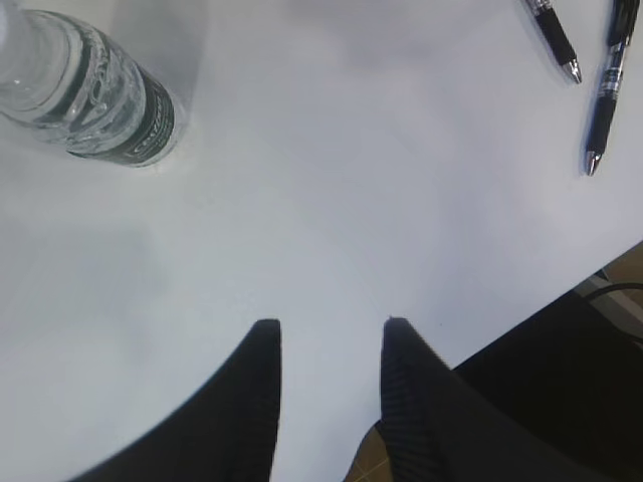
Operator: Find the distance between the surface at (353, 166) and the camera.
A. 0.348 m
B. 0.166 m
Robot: A
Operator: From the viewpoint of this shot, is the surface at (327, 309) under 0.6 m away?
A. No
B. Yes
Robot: B
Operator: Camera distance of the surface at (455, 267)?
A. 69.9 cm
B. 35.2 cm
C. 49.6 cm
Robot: B
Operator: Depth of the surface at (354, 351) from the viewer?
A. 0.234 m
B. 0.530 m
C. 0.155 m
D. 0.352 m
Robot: D
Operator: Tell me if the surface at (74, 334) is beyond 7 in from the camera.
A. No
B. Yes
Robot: B
